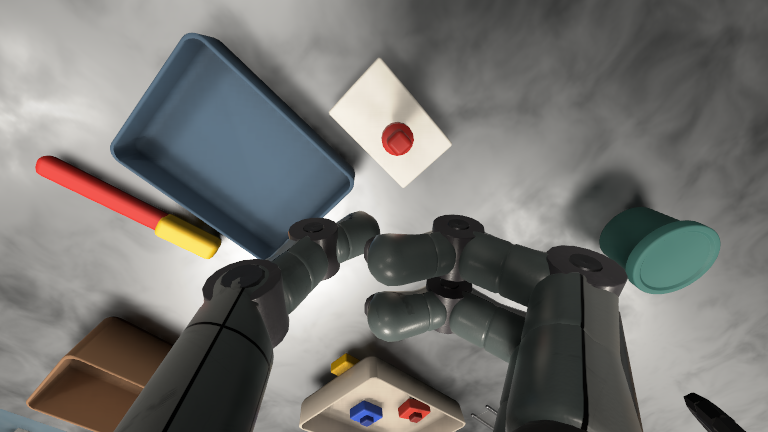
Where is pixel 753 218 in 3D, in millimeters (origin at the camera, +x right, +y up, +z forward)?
(369, -2, 288)

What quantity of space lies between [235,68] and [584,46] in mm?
245

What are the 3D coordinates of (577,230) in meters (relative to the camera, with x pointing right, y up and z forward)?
(0.190, -0.014, 0.282)

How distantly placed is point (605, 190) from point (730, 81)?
11.6 cm

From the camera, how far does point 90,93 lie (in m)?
0.208

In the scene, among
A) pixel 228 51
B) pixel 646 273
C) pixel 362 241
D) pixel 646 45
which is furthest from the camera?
pixel 646 273

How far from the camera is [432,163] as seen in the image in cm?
24.5

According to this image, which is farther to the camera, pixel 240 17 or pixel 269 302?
pixel 240 17

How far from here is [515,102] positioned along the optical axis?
227 mm

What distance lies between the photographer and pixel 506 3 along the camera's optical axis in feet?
0.649

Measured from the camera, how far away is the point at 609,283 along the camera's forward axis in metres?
0.065

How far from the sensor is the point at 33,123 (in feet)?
0.704

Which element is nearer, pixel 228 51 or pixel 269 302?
pixel 269 302

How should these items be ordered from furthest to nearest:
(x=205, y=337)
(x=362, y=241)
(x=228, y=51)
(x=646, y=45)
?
(x=646, y=45) → (x=228, y=51) → (x=362, y=241) → (x=205, y=337)

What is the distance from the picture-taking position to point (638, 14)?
205 millimetres

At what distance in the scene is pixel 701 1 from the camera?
8.02 inches

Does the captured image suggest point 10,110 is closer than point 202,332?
No

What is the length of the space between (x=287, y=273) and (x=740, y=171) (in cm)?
40.2

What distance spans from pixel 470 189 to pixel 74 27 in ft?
1.008

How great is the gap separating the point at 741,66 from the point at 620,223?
0.143 m

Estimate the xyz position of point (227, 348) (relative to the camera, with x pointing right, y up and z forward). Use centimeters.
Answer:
(-3.2, -2.7, 5.9)

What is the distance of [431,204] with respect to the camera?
0.858 feet

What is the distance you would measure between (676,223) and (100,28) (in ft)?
1.463
